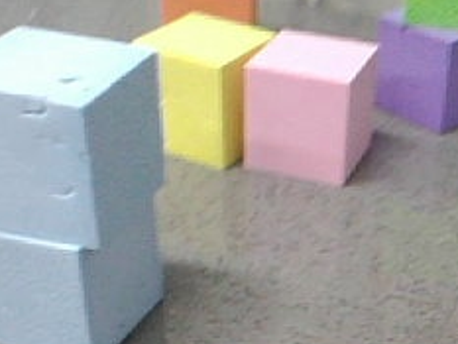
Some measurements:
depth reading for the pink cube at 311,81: 20.4 inches
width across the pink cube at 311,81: 3.0 inches
